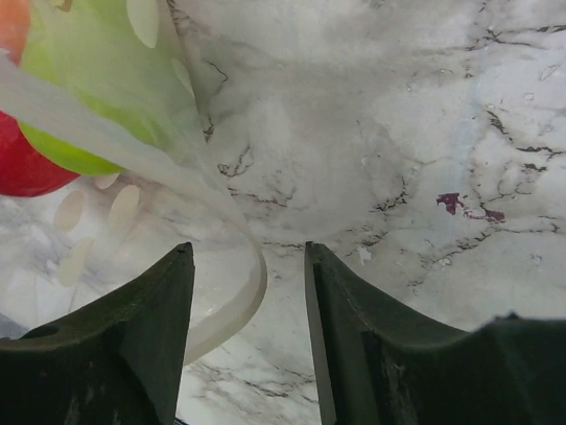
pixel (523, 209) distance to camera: 157 mm
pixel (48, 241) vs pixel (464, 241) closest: Pixel (464, 241)
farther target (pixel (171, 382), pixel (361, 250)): Pixel (361, 250)
